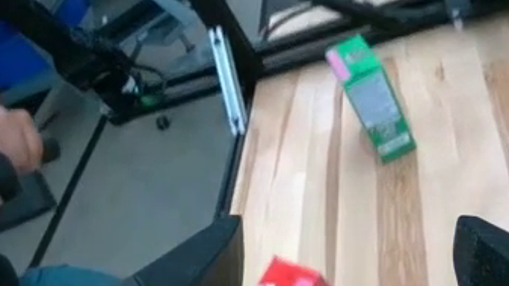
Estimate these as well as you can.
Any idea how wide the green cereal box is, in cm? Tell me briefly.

Maybe 4.2 cm.

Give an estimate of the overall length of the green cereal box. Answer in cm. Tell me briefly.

around 13.7 cm

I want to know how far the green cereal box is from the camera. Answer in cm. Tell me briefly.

Approximately 49.6 cm.

